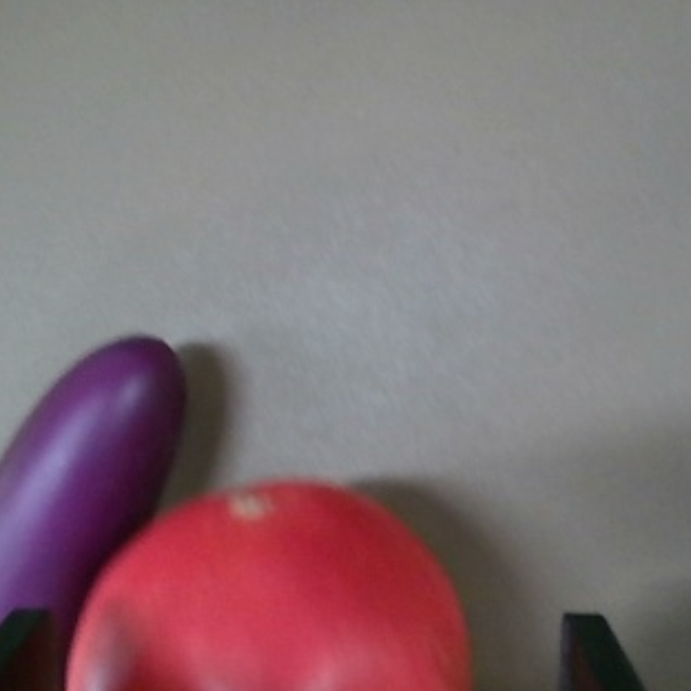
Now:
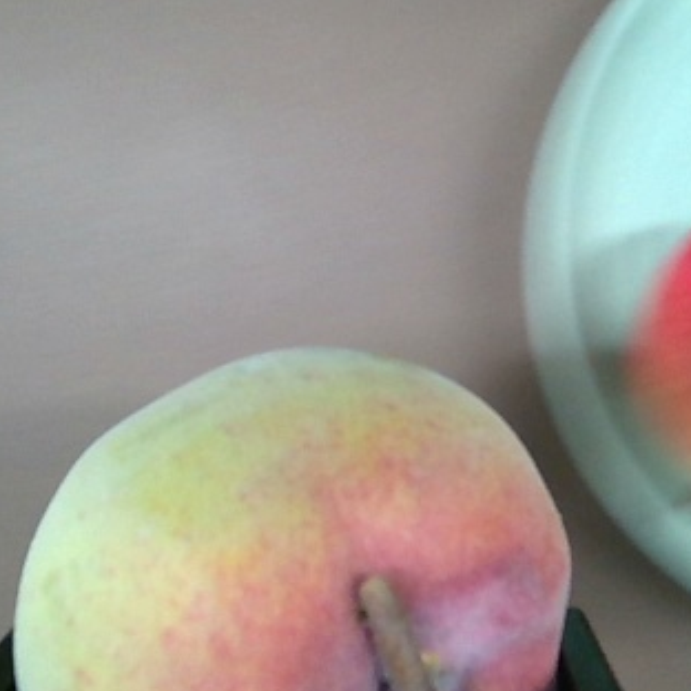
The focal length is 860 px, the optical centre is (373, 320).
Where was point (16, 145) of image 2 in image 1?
[386, 109]
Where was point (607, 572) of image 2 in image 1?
out of view
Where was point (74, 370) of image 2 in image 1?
[487, 398]
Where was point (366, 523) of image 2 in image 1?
moved
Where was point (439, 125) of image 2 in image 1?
out of view
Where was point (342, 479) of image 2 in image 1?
moved
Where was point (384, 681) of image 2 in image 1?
moved
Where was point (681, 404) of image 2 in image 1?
out of view
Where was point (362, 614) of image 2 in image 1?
moved
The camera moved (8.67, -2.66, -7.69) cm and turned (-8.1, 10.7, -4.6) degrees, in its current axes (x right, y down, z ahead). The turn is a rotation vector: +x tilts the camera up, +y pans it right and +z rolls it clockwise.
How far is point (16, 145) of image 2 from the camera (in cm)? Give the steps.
Same point in image 1: (386, 109)
Lens distortion: small
Without the rotation = (386, 109) rotated by (8.1, -10.7, 4.6) degrees = (244, -34)
Disparity in x = 244 - 16 = 228 px
Pixels from centre = 244 - 373 = -129 px
Depth = (focal length * move right - pixels from centre * move ahead) / disparity = (860 * 8.67 - (-129) * (-7.69)) / 228 = (7456.2 - 992.01) / 228 = 6464.19 / 228 = 28.4 cm
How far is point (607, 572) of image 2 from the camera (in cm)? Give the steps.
Same point in image 1: out of view, so can't triangulate
Depth ~ 26.3 cm
